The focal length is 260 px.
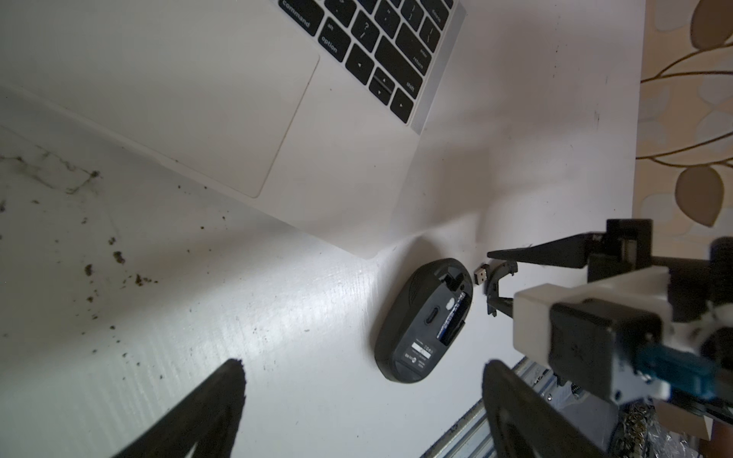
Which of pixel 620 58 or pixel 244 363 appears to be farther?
pixel 620 58

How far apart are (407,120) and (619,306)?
155 millimetres

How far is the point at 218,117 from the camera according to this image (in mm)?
127

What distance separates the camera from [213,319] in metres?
0.136

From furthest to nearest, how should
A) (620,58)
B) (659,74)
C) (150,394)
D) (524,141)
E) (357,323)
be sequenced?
(659,74) > (620,58) > (524,141) > (357,323) > (150,394)

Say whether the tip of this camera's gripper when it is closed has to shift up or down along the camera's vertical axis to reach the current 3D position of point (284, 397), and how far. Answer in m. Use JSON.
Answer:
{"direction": "down", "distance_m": 0.049}

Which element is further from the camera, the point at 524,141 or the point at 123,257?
the point at 524,141

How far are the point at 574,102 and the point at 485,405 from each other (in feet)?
1.302

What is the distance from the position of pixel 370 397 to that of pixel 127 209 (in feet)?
0.619

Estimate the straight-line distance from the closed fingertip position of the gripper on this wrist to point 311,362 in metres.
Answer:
0.087

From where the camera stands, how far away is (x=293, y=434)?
0.540 feet

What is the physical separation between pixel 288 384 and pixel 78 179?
0.466 feet

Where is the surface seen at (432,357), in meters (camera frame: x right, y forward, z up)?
(0.050, 0.193, -0.092)

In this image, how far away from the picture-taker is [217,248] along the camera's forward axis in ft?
0.438

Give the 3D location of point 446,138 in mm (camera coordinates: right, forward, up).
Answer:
(68, 215, 70)

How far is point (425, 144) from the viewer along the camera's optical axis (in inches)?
8.00

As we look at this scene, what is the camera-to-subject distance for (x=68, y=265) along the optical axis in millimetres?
106

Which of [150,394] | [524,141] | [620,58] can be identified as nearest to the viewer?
[150,394]

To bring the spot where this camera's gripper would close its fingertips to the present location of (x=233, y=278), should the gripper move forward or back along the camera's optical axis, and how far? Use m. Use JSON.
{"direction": "forward", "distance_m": 0.044}

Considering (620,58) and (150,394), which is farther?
(620,58)

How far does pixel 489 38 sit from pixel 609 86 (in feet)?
1.028

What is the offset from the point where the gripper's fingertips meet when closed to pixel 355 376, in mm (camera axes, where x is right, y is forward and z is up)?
(-7, 92, -52)

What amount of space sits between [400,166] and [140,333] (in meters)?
0.174

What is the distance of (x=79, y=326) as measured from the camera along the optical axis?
0.109m

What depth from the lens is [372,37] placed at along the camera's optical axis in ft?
0.553

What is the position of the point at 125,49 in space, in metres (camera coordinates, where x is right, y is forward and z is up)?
(-0.101, 0.108, 0.070)

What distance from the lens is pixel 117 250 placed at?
0.113 meters
